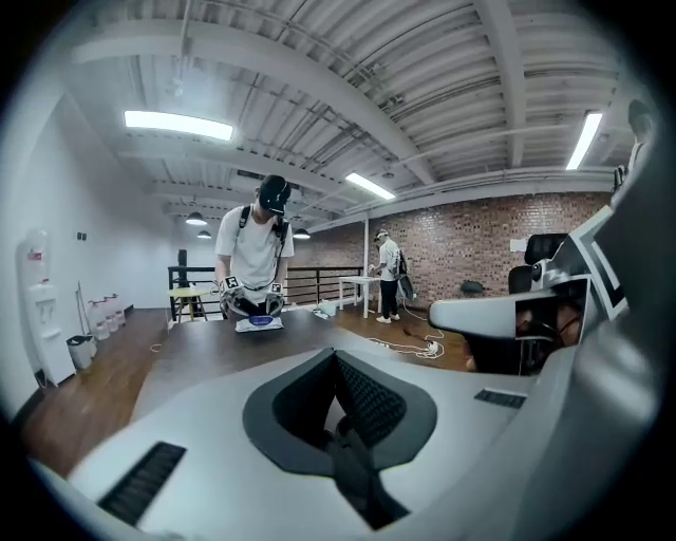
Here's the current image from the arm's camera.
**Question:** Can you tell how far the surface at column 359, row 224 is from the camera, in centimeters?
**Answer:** It's about 486.5 centimeters away.

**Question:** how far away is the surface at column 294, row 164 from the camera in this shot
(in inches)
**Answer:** About 113.5 inches.

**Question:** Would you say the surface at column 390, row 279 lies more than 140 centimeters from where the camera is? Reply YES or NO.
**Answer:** YES

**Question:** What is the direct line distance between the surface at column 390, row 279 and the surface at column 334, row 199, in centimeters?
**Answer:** About 298.9 centimeters, straight-line.

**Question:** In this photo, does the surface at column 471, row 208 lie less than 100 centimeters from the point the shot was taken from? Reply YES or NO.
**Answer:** NO

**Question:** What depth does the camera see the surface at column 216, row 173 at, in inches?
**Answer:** 113.2 inches.

